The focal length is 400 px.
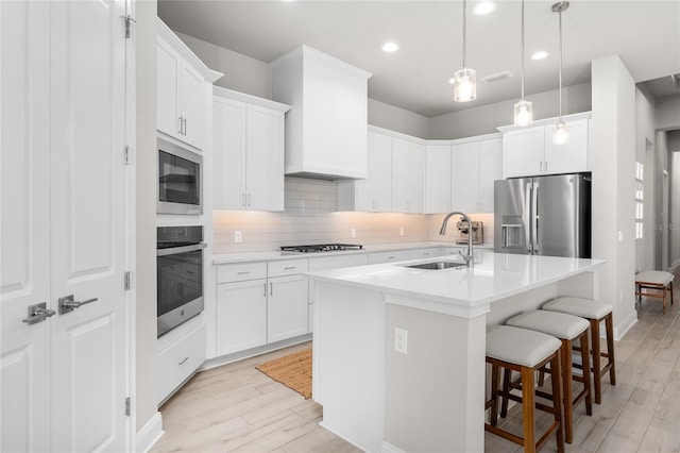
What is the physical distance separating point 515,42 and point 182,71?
3.01 m

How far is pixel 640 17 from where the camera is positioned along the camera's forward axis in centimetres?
333

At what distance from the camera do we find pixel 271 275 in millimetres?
3652

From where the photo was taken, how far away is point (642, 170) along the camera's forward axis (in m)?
5.87

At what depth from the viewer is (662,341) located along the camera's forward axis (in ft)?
13.2

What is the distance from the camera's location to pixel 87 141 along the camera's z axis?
5.52 feet

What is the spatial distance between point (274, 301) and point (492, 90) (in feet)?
12.9

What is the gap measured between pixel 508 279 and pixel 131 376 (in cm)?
206

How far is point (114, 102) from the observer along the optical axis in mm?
1860

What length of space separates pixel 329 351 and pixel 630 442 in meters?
1.75

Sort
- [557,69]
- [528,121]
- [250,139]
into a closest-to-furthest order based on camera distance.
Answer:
[528,121] < [250,139] < [557,69]

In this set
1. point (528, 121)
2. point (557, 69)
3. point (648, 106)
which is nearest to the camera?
point (528, 121)

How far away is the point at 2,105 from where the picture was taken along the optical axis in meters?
1.28

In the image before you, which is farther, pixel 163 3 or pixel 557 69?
pixel 557 69

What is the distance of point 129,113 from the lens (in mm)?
1968

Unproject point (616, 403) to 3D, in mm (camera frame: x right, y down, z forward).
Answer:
(1868, 1194, 2682)

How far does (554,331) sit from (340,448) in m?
1.39

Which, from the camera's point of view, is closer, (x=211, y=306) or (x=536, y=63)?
(x=211, y=306)

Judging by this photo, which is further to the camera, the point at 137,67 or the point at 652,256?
the point at 652,256

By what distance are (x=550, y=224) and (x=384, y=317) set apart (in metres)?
3.13

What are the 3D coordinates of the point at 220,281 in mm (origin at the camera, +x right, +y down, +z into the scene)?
(-999, 457, 3320)

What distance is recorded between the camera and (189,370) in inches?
115

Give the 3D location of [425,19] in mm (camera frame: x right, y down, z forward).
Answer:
(728, -1760, 3383)
